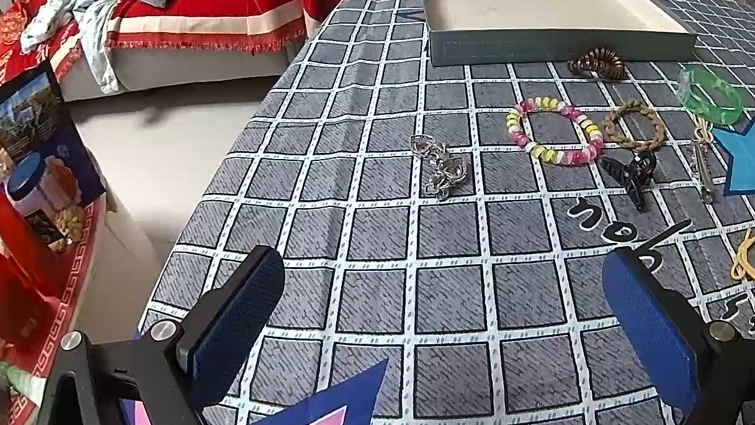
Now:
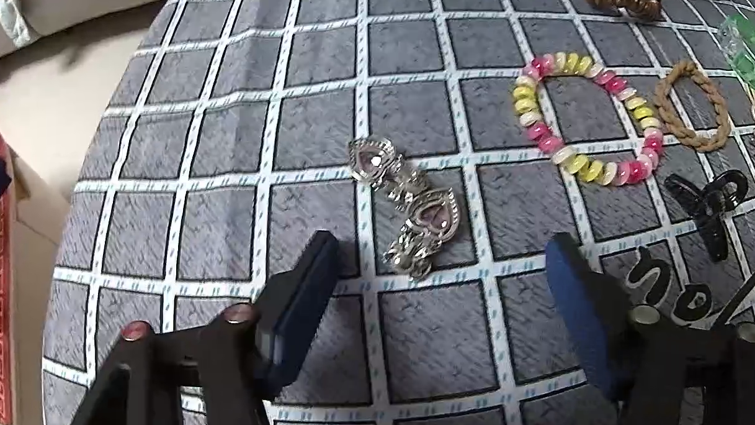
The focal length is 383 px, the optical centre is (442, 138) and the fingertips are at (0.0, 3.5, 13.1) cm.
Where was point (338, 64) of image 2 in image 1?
[407, 105]
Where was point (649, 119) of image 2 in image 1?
[594, 131]
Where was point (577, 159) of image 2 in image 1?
[538, 148]
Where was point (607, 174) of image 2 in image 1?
[557, 157]
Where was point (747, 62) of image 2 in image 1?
[694, 100]
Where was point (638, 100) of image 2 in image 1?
[588, 121]
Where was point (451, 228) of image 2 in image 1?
[462, 176]
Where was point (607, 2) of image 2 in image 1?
[582, 69]
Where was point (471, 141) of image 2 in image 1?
[479, 141]
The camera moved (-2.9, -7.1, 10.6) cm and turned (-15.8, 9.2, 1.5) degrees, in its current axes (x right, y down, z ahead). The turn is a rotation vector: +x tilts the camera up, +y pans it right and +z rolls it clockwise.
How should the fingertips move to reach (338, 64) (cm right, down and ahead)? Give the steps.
Same point in image 1: (407, 105)
Lens distortion: small
Without the rotation = (407, 105) rotated by (15.8, -9.2, -1.5) degrees = (336, -8)
Disparity in y = -8 - 64 = -72 px
Pixels from centre = -8 - 138 = -146 px
Depth = (focal length * move down - pixels from centre * move ahead) / disparity = (383 * (-7.1) - (-146) * 10.6) / (-72) = (-2719.3 - (-1547.6)) / (-72) = -1171.7 / (-72) = 16.3 cm
Right of the camera: about -4.6 cm
Down from the camera: about -3.2 cm
From the fingertips = (right, down, depth) - fingertips = (-4.6, -3.2, 16.3) - (0.0, 3.5, 13.1) = (-4.6, -6.7, 3.2) cm
Would the fingertips close on that exact spot? no
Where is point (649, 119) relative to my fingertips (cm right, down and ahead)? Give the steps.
Same point in image 1: (594, 131)
Lens distortion: too large to triangulate
Estimated depth: about 15.7 cm
Right of the camera: about 9.4 cm
Down from the camera: about -0.9 cm
From the fingertips = (right, down, depth) - fingertips = (9.4, -0.9, 15.7) - (0.0, 3.5, 13.1) = (9.4, -4.4, 2.6) cm
Would the fingertips close on that exact spot? no
